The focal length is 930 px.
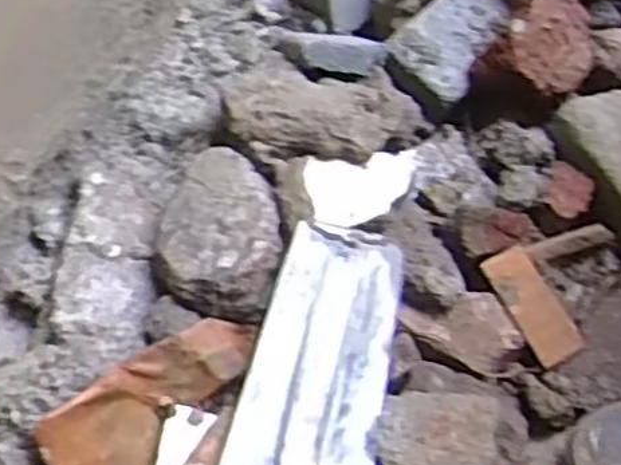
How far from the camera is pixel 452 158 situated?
0.748 m

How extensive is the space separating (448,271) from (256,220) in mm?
144

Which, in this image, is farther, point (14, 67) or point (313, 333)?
point (313, 333)

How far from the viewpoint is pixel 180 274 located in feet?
2.130

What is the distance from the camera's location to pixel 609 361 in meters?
0.670

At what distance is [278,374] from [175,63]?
299 millimetres

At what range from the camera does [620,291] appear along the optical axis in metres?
0.690

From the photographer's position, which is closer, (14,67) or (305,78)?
(14,67)

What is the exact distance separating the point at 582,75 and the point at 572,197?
112 mm

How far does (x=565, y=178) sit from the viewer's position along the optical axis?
2.400 feet

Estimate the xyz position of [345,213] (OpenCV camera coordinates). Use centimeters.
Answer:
(2.5, -1.3, 66.3)

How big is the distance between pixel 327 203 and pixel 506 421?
201 millimetres

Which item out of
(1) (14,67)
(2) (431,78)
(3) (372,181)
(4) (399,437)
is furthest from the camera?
(2) (431,78)

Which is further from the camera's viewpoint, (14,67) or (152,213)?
(152,213)

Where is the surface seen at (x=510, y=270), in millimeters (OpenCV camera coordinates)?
(149, 28, 683)

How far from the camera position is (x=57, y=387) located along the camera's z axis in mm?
620

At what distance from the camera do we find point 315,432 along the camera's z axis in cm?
61.3

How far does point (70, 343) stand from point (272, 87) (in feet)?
0.797

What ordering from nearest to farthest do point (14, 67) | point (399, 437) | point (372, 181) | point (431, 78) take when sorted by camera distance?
point (14, 67) < point (399, 437) < point (372, 181) < point (431, 78)

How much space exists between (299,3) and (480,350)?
35.4cm

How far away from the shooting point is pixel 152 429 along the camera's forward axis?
0.636 m

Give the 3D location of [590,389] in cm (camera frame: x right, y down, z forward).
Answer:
(20.2, 11.4, 66.1)

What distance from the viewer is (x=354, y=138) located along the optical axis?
695mm
